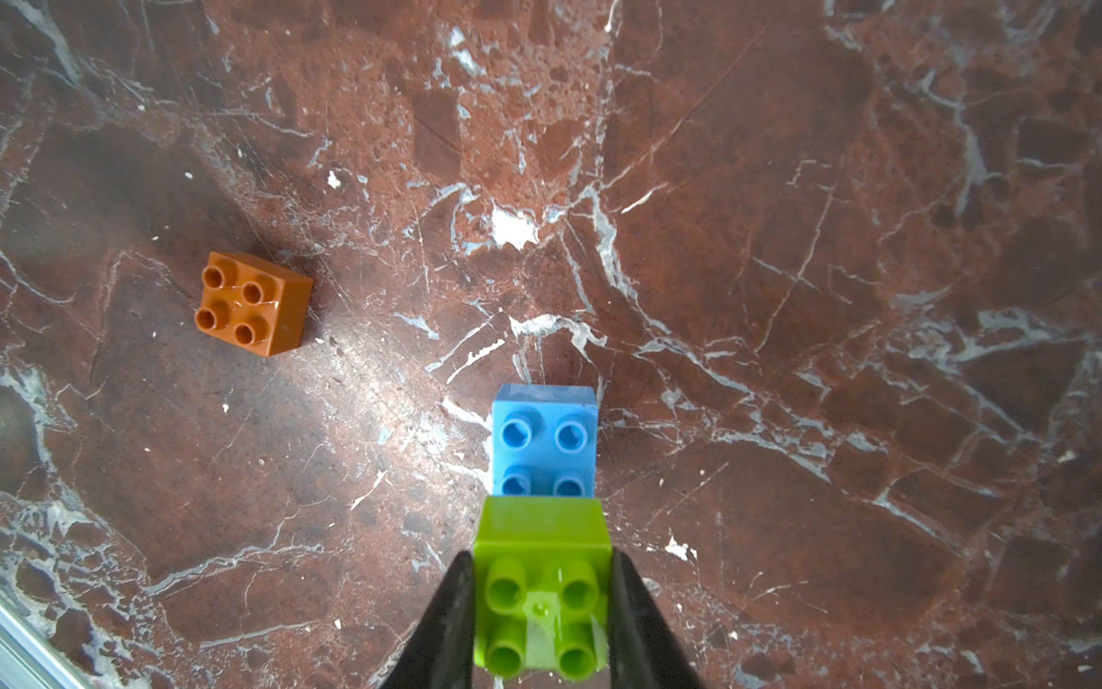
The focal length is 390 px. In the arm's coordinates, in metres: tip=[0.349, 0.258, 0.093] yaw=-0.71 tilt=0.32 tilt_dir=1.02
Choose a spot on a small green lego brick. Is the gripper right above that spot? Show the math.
Small green lego brick: at (541, 549)
Where the gripper would land: (540, 568)
Error right in the picture ≈ 0.001 m
Error up in the picture ≈ 0.010 m
Picture right, in the arm's axes = (cos(yaw), sin(yaw)) = (cos(-0.71), sin(-0.71)) = (0.758, -0.652)
Picture up, in the arm's axes = (-sin(yaw), cos(yaw)) = (0.652, 0.758)
Move = error right × picture right + error up × picture up = 0.001 × (0.758, -0.652) + 0.010 × (0.652, 0.758) = (0.007, 0.007) m
Goal = tip + move = (0.349, 0.258) + (0.007, 0.007) = (0.356, 0.265) m
Distance to move = √(0.007² + 0.007²) = 0.010 m
Lined up (within 0.02 m)? 0.010 < 0.02, so yes
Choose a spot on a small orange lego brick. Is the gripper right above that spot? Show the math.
Small orange lego brick: at (254, 305)
Where the gripper would land: (540, 568)
Error right in the picture ≈ -0.115 m
Error up in the picture ≈ 0.055 m
Picture right, in the arm's axes = (cos(yaw), sin(yaw)) = (cos(-0.71), sin(-0.71)) = (0.758, -0.652)
Picture up, in the arm's axes = (-sin(yaw), cos(yaw)) = (0.652, 0.758)
Move = error right × picture right + error up × picture up = -0.115 × (0.758, -0.652) + 0.055 × (0.652, 0.758) = (-0.051, 0.117) m
Goal = tip + move = (0.349, 0.258) + (-0.051, 0.117) = (0.298, 0.375) m
Distance to move = √((-0.051)² + 0.117²) = 0.128 m
Lined up (within 0.02 m)? 0.128 ≥ 0.02, so no
